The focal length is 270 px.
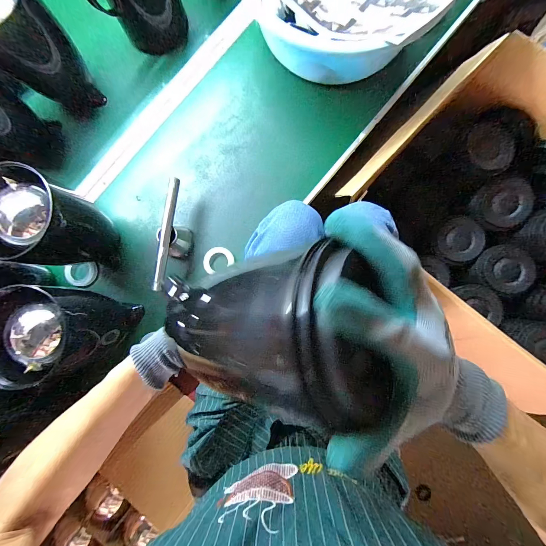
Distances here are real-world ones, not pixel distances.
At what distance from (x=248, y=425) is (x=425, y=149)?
2.398ft

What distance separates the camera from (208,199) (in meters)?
0.539

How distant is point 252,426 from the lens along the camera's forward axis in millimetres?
384

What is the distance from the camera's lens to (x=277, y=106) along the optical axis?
0.538 meters

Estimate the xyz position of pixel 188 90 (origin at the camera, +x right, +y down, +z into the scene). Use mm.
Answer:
(-176, -382, 566)

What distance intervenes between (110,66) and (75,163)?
0.213m

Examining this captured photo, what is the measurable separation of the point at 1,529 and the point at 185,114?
0.631 meters

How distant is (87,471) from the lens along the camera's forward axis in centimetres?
29.0

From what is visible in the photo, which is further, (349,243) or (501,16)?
(501,16)

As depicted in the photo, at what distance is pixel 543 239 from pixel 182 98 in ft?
2.814

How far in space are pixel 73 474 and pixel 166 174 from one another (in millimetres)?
474

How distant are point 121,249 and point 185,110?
31.2cm

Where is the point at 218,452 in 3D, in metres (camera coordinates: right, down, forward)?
(-0.080, 0.261, 0.392)

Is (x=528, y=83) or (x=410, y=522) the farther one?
(x=528, y=83)

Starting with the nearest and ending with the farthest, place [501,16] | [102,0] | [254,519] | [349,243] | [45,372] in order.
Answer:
[349,243] < [254,519] < [45,372] < [102,0] < [501,16]

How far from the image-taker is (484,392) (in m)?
0.213

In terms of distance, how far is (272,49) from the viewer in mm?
525

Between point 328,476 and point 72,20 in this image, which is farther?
point 72,20

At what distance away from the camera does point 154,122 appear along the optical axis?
0.560m

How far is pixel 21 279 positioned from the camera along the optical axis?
1.528 ft

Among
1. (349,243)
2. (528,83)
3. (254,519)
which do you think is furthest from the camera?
(528,83)

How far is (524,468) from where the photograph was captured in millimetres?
209

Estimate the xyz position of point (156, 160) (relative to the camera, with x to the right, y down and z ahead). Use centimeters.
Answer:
(-23.4, -22.5, 54.1)
